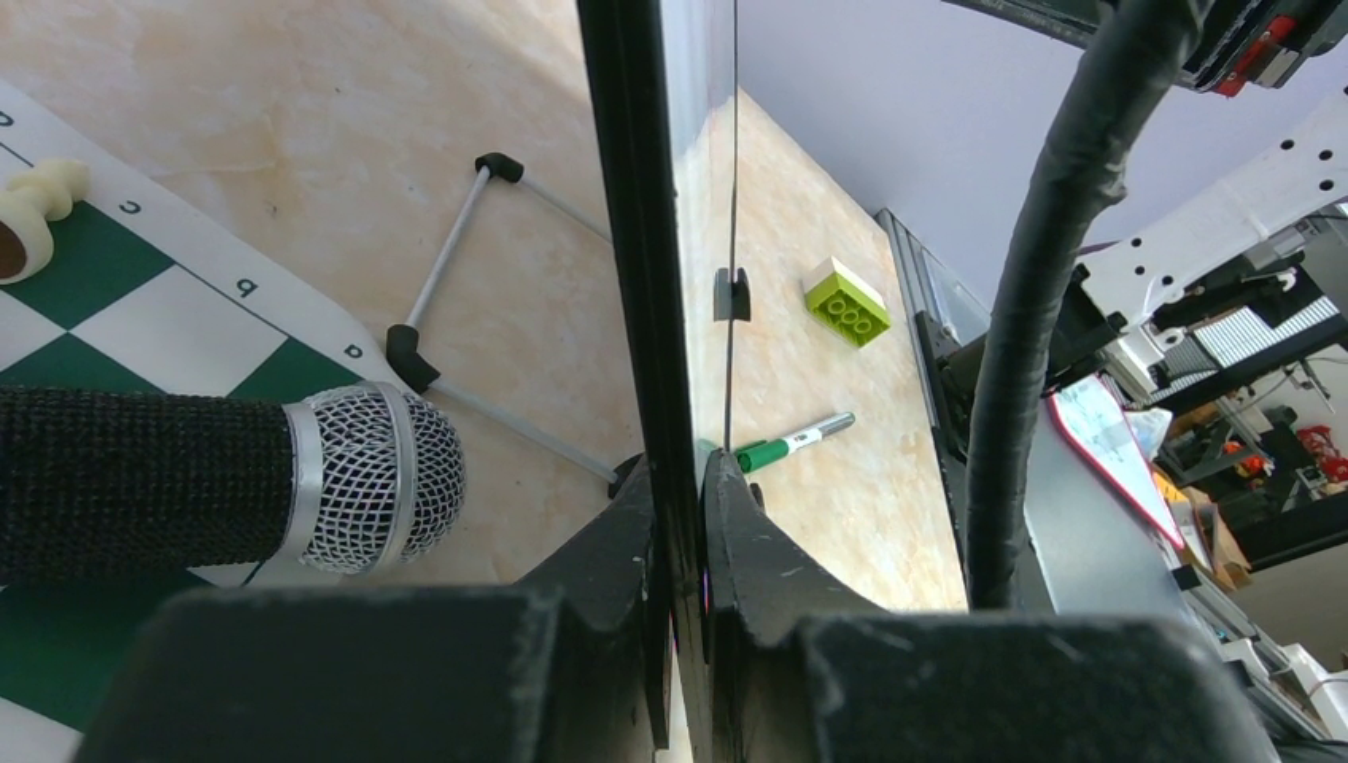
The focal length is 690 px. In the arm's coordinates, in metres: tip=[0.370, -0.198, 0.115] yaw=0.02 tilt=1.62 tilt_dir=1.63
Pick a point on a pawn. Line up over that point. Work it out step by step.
Pawn: pixel (48, 186)
Going straight down, the gripper lands at: (472, 633)
Gap right in the image ≈ -0.150 m
Gap up in the image ≈ 0.073 m
Image right, in the arm's axes = (cos(yaw), sin(yaw)) = (cos(0.02), sin(0.02)) = (1.000, 0.020)
Image up, in the arm's axes = (-sin(yaw), cos(yaw)) = (-0.020, 1.000)
Move = gap right * image right + gap up * image up = -0.150 * (1.000, 0.020) + 0.073 * (-0.020, 1.000) = (-0.151, 0.070) m
Target = tip + move = (0.370, -0.198) + (-0.151, 0.070) = (0.219, -0.128) m
Distance to move = sqrt((-0.151)^2 + 0.070^2) = 0.166 m
Lined up before moving (within 0.02 m)? 0.166 >= 0.02, so no
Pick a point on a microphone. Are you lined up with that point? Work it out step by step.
Microphone: pixel (151, 480)
Going straight down, the gripper lands at: (472, 633)
Gap right in the image ≈ -0.090 m
Gap up in the image ≈ -0.008 m, after correcting for the viewing angle (in raw pixels, the point is above the landing spot)
Image right, in the arm's axes = (cos(yaw), sin(yaw)) = (cos(0.02), sin(0.02)) = (1.000, 0.020)
Image up, in the arm's axes = (-sin(yaw), cos(yaw)) = (-0.020, 1.000)
Move = gap right * image right + gap up * image up = -0.090 * (1.000, 0.020) + (-0.008) * (-0.020, 1.000) = (-0.090, -0.010) m
Target = tip + move = (0.370, -0.198) + (-0.090, -0.010) = (0.280, -0.208) m
Distance to move = sqrt((-0.090)^2 + (-0.010)^2) = 0.091 m
Lined up (within 0.02 m)? 0.091 >= 0.02, so no
